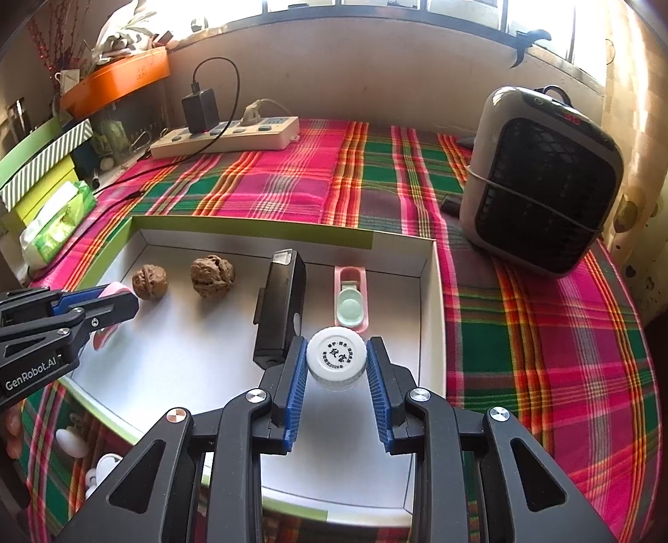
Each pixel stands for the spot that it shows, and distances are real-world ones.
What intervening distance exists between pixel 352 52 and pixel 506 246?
1.304 ft

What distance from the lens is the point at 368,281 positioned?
0.566 feet

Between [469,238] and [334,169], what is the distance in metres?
0.163

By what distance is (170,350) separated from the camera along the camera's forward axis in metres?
0.141

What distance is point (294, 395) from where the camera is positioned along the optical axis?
81 mm

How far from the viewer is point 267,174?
0.265 metres

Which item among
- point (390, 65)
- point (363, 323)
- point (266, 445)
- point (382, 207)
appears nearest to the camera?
point (266, 445)

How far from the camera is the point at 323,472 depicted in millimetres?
101

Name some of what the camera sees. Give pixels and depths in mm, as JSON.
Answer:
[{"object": "white-capped bottle", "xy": [336, 356], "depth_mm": 111}, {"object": "white tray", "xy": [423, 291], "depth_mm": 157}]

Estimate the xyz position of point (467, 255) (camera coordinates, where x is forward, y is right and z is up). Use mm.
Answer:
(192, 105, 13)

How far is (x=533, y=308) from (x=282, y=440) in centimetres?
19.1

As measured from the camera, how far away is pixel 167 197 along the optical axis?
26.1 cm

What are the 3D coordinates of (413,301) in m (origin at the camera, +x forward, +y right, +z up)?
(0.162, 0.050, -0.019)

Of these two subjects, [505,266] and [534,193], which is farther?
[505,266]

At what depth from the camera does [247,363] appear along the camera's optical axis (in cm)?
13.8

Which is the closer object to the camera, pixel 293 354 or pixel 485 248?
pixel 293 354

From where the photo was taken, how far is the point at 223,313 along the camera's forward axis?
0.520 ft

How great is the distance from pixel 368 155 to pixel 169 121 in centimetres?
49.0
